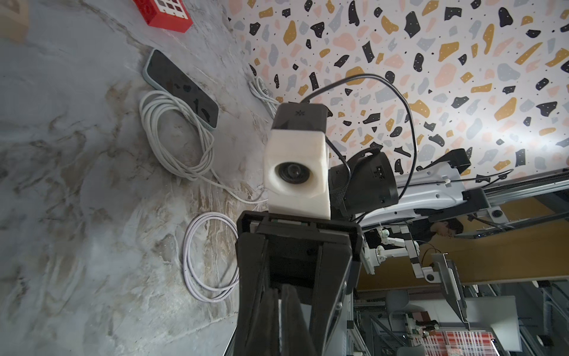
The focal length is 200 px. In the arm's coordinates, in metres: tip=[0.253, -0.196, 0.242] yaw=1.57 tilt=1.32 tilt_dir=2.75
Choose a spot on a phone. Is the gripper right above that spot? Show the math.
Phone: pixel (163, 74)
Where the gripper would land: (88, 321)
Gap right in the picture ≈ -0.059 m, ignoring height (the point only appears right of the landing spot because of the viewpoint)
Gap up in the picture ≈ 0.335 m
Picture right, in the arm's axes = (cos(yaw), sin(yaw)) = (cos(1.57), sin(1.57)) = (0.001, 1.000)
Picture up, in the arm's axes = (-sin(yaw), cos(yaw)) = (-1.000, 0.001)
Move = gap right × picture right + gap up × picture up = -0.059 × (0.001, 1.000) + 0.335 × (-1.000, 0.001) = (-0.335, -0.059) m
New position = tip + move = (0.253, -0.196) + (-0.335, -0.059) = (-0.082, -0.255) m
Length of the move = √((-0.335)² + (-0.059)²) = 0.340 m
Lined up (within 0.02 m)? 0.340 ≥ 0.02, so no
